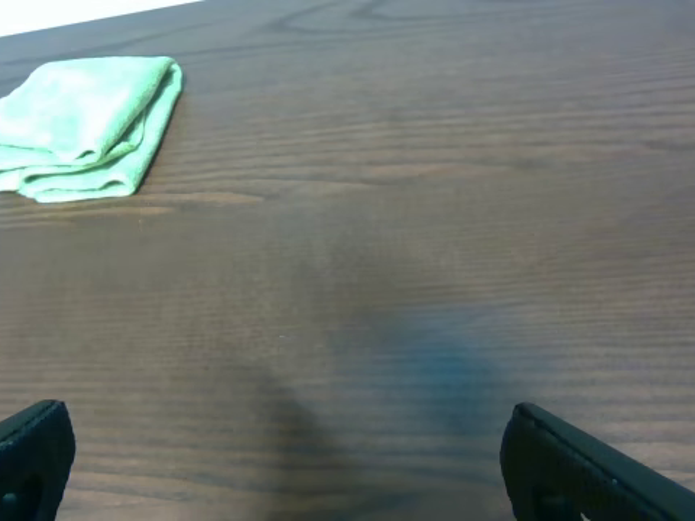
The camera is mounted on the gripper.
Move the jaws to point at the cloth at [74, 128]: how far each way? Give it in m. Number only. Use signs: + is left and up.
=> (0.152, 0.009)
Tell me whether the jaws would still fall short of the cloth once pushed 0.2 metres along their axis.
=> Yes
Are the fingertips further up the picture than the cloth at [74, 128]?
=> No
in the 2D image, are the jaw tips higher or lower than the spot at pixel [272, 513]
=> Higher
